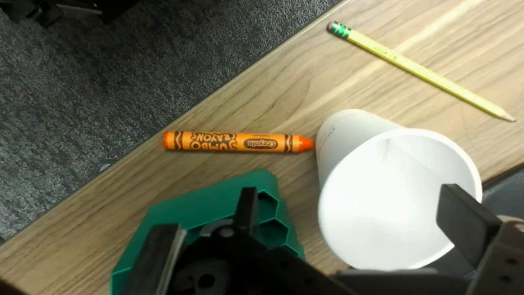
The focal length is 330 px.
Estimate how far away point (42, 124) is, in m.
1.020
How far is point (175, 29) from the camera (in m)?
0.936
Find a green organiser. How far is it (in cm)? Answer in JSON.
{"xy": [213, 197], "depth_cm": 27.2}
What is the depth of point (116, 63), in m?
0.961
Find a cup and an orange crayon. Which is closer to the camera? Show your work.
Cup: pixel (346, 136), depth ~ 20.7 cm
Orange crayon: pixel (235, 142), depth ~ 27.0 cm
Depths: 20.7 < 27.0
Closer to the camera: cup
